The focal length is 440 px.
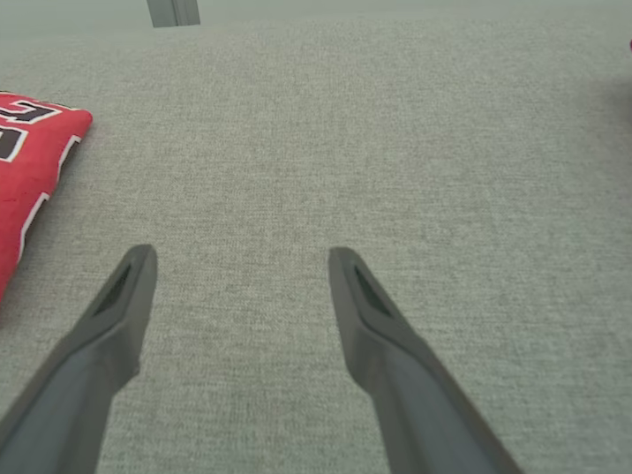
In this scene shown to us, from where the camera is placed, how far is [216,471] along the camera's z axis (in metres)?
0.125

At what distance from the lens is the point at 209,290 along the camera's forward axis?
16.2 cm

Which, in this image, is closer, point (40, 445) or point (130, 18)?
point (40, 445)

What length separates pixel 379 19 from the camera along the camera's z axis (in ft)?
1.133

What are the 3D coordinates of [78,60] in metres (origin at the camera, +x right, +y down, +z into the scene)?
(-0.185, -0.140, 0.310)

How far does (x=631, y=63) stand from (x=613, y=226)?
0.151 metres

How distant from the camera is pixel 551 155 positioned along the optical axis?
22.0 cm

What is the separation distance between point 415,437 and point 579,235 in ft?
0.483

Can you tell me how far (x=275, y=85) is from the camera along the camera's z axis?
263mm

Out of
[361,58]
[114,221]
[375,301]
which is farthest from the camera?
[361,58]

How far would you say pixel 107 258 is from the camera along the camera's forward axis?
0.169 meters

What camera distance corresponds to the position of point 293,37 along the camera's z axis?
1.048 feet

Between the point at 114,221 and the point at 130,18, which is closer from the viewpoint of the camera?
the point at 114,221

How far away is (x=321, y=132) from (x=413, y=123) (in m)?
0.047

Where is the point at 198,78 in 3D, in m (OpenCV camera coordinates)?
(-0.076, -0.104, 0.274)

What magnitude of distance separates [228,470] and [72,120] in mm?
185

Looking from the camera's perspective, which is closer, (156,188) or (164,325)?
(164,325)

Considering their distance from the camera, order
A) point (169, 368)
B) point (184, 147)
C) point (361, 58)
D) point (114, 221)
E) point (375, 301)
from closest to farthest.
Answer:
point (375, 301) < point (169, 368) < point (114, 221) < point (184, 147) < point (361, 58)

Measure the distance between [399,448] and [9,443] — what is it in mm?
59

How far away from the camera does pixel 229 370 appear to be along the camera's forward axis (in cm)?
14.3

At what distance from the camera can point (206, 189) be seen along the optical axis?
0.198 metres

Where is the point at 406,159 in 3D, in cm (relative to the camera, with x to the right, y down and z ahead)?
(4.1, -3.6, 21.4)

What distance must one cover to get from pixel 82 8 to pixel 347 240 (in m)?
0.652
